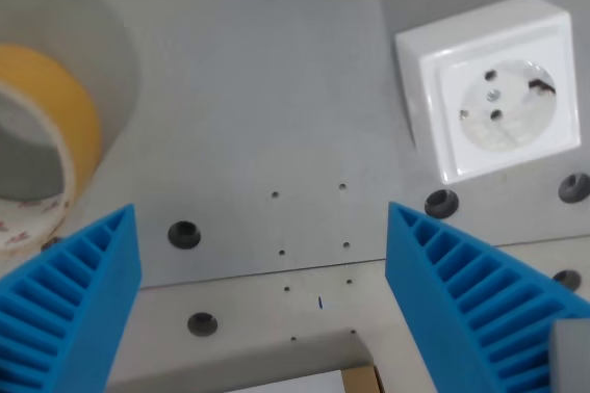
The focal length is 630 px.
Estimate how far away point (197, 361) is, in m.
0.386
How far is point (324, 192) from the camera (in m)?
0.336
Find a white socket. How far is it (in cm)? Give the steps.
Pixel: (489, 79)
Opposite edges: (473, 10), (516, 164)
Size in the image = √((516 - 473)² + (164 - 10)²) = 160 px
True size ≈ 7.3 cm
Distance = focal length · true size / size in the image = 630 · 7.3 / 160 = 28.7 cm
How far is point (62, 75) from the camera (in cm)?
29.7
